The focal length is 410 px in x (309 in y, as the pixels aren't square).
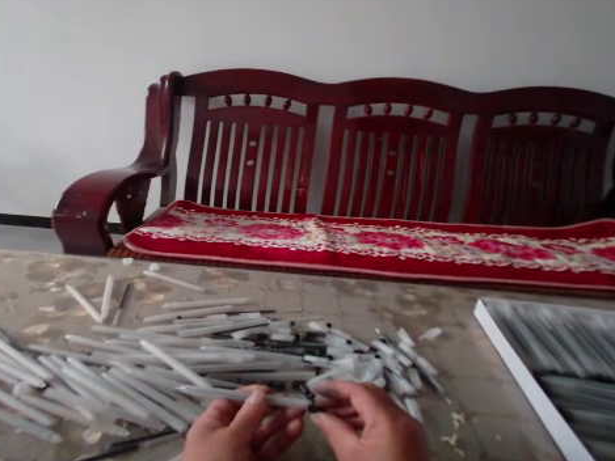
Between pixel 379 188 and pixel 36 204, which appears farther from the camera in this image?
pixel 36 204

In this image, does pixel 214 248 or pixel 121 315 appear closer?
pixel 121 315

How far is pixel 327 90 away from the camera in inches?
54.26

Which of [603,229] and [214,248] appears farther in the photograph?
[603,229]

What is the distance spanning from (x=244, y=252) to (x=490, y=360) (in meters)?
0.620

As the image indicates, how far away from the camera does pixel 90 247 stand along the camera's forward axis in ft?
3.248

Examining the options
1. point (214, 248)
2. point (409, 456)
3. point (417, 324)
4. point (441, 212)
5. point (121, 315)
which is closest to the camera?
point (409, 456)

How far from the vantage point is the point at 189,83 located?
52.66 inches

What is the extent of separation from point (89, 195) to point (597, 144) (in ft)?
5.443

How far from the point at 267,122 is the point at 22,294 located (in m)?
1.052

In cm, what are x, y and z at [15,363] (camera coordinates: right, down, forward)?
(-32.6, 19.5, 46.5)

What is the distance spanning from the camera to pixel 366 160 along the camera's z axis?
4.785 ft

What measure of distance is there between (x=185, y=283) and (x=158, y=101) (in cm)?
98.6

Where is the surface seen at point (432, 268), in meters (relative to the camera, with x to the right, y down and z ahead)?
(0.299, 0.117, 1.068)

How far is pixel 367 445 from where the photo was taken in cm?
35.0

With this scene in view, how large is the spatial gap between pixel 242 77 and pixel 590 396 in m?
1.365

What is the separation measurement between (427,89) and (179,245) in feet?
3.609

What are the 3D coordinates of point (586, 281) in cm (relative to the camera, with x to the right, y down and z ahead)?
(67.9, 15.6, 111.9)

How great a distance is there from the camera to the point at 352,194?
1493 millimetres

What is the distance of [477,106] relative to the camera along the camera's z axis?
143.2cm

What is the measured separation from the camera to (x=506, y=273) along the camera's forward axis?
3.599 feet

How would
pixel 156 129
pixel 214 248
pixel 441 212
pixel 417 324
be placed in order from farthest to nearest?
pixel 441 212 > pixel 156 129 > pixel 214 248 > pixel 417 324

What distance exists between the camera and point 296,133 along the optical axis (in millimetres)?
1416
